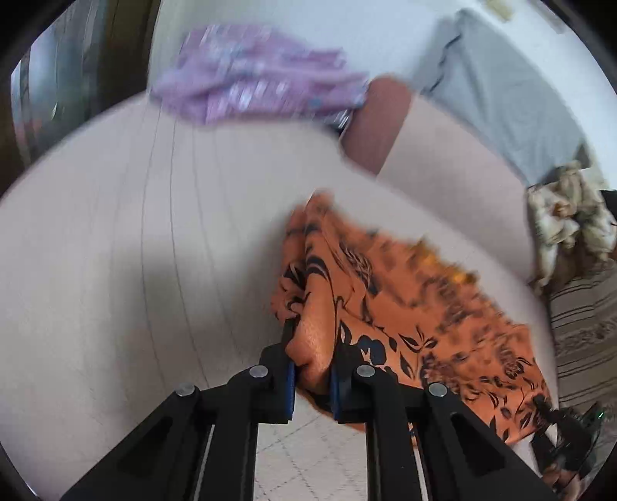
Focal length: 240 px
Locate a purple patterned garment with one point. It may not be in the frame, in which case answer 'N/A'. 253,80
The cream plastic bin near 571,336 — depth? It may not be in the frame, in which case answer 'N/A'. N/A
